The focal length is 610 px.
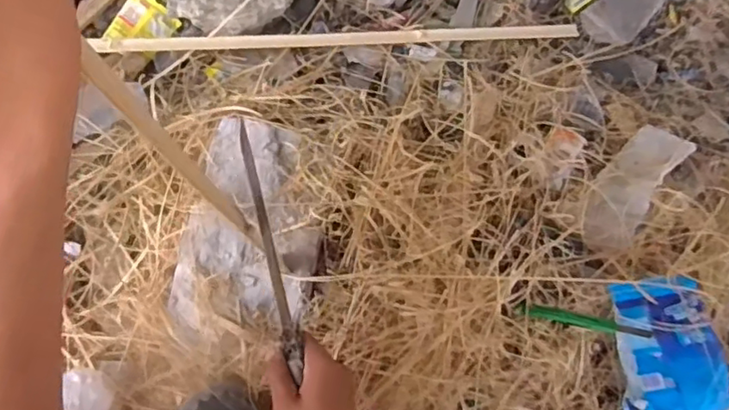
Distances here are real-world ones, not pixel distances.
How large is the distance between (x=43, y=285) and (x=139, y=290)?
2.057 feet

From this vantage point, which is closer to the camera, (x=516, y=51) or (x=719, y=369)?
(x=719, y=369)

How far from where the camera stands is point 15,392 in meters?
0.259

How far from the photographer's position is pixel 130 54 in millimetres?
1055

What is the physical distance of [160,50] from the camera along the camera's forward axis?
103.6 centimetres

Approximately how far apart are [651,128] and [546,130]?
174mm

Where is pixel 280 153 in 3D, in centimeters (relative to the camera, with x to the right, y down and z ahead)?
(-13.2, -8.0, 92.0)

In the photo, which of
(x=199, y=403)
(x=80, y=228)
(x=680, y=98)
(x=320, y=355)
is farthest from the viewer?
(x=680, y=98)

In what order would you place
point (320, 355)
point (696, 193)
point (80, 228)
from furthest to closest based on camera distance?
point (696, 193) > point (80, 228) > point (320, 355)

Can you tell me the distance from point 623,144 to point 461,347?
48.2cm

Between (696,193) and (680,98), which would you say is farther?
(680,98)

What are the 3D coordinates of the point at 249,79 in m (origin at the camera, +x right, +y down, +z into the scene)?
(-0.206, -0.223, 1.050)

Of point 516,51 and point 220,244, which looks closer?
point 220,244

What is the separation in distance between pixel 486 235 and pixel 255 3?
1.855 feet

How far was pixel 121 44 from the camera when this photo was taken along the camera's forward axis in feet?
3.264

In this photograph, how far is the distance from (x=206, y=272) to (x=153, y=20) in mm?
507

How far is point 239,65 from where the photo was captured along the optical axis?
42.03 inches

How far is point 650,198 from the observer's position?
39.73 inches

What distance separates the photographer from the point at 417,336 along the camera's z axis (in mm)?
825

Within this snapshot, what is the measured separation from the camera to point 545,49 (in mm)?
1162

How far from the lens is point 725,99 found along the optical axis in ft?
3.767

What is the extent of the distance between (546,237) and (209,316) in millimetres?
496

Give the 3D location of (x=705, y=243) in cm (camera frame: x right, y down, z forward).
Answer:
(50.4, 5.6, 96.2)
